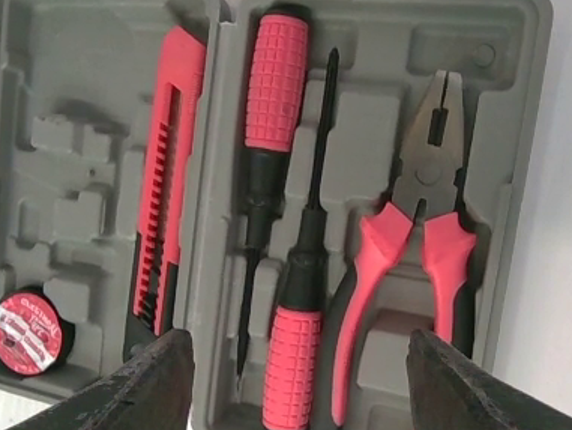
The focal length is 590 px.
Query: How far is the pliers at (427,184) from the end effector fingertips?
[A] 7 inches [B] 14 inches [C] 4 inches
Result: C
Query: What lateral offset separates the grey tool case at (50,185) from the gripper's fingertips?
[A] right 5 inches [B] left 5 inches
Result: B
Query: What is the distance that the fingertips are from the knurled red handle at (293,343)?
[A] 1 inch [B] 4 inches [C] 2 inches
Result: B
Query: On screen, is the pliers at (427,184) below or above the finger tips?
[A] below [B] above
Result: B
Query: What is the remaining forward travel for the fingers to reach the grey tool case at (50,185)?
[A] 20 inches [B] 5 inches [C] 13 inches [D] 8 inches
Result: B
